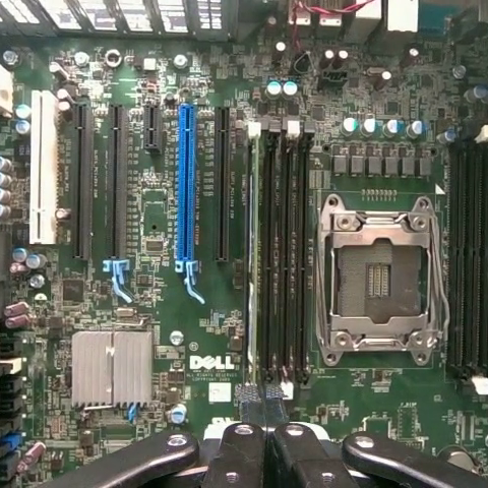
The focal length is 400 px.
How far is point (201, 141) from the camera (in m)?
0.24
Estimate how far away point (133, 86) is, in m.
0.24
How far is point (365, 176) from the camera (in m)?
0.25
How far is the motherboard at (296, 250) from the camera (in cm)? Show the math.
True size ≈ 26.7 cm
Opposite edges: (13, 254), (459, 248)
Size in the image = √((459 − 13)² + (254 − 248)²) = 446 px
Depth = focal length × true size ÷ size in the image = 400 × 26.7 ÷ 446 = 23.9 cm
